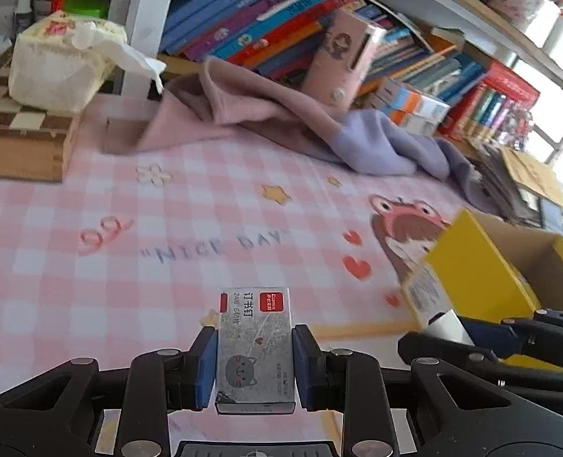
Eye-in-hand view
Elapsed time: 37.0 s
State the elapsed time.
The elapsed time is 37.0 s.
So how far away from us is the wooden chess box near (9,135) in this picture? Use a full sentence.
In camera coordinates, the wooden chess box near (9,135) has a depth of 28.6 centimeters.
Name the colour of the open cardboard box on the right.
Yellow
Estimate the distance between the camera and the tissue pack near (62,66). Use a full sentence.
The tissue pack near (62,66) is at a depth of 30.1 centimeters.
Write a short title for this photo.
Gripper holding a small box over a table
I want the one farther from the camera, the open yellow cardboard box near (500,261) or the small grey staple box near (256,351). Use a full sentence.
In this photo, of the open yellow cardboard box near (500,261) and the small grey staple box near (256,351), the more distant one is the open yellow cardboard box.
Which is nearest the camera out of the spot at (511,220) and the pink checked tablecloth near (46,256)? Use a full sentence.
Between the pink checked tablecloth near (46,256) and the spot at (511,220), the nearer to the camera turns out to be the pink checked tablecloth near (46,256).
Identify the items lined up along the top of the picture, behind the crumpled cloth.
A row of books
